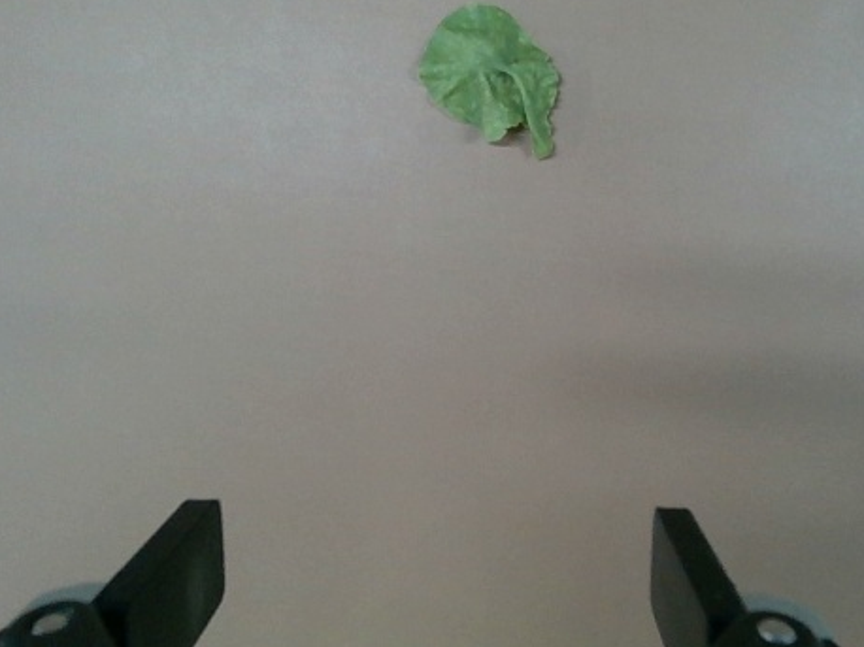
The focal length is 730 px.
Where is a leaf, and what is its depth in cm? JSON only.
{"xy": [485, 70], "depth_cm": 59.6}
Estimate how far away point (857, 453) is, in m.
0.637
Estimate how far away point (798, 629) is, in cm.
10.5
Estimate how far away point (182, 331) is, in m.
0.643
